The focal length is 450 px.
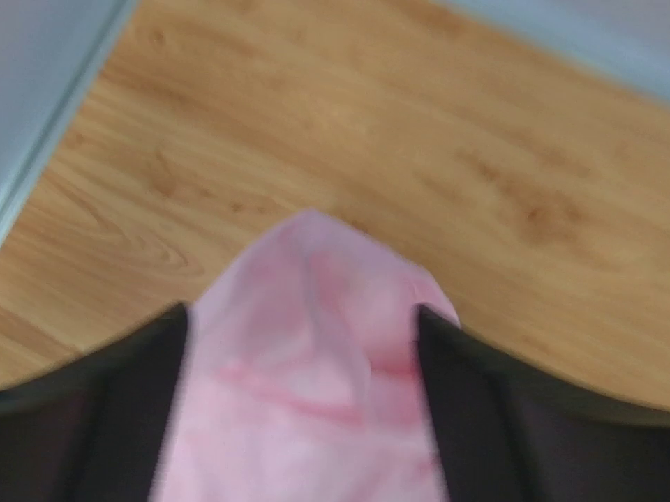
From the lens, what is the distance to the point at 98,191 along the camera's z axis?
399 mm

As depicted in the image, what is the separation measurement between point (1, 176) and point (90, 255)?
0.365 feet

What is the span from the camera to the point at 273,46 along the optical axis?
430 millimetres

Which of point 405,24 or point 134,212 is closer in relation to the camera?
point 134,212

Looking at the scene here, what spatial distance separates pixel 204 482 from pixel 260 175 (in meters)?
0.28

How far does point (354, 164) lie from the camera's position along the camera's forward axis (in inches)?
16.67

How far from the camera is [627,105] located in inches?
17.89

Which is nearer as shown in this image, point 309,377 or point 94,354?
point 94,354

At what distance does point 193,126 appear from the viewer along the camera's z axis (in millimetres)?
414

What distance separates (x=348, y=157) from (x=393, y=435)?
9.92 inches

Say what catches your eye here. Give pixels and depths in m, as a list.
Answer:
- pink cloth (312, 356): 0.389 m

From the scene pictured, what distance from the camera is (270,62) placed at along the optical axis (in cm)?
42.8

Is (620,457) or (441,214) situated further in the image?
(441,214)

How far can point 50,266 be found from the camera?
1.272 feet

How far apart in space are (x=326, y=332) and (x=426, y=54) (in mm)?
282

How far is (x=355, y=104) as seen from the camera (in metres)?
0.43

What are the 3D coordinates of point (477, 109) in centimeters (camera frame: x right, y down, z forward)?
(13.4, -13.4, 44.0)

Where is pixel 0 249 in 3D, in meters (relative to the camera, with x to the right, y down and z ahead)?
(-0.302, -0.002, 0.385)
